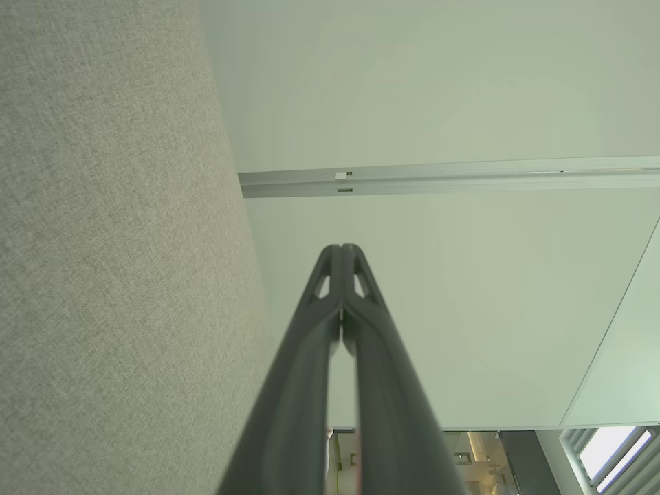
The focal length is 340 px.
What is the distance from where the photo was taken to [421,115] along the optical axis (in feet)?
2.17

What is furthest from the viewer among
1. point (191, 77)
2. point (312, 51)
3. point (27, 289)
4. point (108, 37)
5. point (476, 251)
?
point (476, 251)

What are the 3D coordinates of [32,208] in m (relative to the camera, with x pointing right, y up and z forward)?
(-0.127, 0.016, 0.139)

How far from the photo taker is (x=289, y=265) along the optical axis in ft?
2.87

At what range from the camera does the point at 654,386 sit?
1.02 meters

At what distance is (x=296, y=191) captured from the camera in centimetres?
78.2

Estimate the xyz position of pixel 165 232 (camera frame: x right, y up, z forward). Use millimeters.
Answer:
(-116, 11, 238)

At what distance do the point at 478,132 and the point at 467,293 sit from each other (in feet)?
1.36

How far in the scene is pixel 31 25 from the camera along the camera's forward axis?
0.14 metres

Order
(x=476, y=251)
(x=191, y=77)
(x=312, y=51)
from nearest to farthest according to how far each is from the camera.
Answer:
(x=191, y=77), (x=312, y=51), (x=476, y=251)

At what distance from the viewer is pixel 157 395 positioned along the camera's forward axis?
225 millimetres

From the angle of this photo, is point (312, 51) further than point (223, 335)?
Yes

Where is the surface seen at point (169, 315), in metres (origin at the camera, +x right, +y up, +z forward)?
(-0.114, -0.049, 0.241)

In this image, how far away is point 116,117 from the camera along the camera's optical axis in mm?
190

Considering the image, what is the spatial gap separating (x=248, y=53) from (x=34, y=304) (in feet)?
2.04

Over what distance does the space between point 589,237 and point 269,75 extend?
805mm

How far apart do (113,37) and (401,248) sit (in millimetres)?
717

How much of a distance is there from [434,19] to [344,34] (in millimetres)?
159

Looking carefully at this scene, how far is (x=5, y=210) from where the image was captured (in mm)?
128

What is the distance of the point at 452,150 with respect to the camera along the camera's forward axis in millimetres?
694

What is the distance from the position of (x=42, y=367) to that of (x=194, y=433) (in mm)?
159

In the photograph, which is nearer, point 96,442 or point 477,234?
point 96,442
